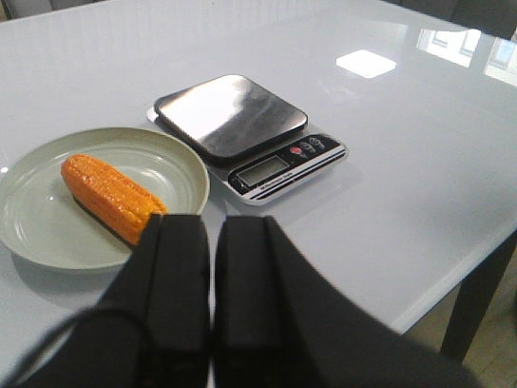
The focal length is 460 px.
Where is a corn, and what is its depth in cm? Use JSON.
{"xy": [119, 202], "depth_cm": 39.4}
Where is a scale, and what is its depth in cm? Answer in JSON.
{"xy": [256, 143], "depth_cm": 48.2}
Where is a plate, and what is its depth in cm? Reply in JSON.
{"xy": [38, 221], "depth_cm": 42.3}
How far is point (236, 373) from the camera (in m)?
0.07
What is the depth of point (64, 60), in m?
0.72
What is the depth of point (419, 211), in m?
0.46
